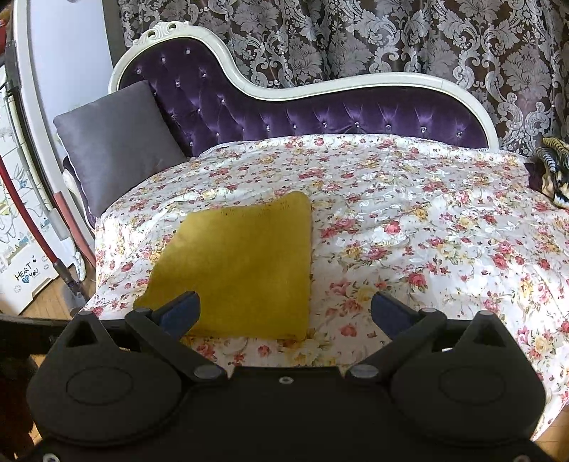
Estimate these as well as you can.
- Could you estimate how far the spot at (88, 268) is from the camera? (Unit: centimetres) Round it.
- 104 cm
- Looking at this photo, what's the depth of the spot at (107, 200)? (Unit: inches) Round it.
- 25 in
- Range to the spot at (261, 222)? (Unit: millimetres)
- 364 mm
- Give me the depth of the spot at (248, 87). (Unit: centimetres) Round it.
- 79 cm
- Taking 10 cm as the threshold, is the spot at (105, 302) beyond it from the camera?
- yes
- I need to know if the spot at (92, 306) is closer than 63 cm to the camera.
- yes
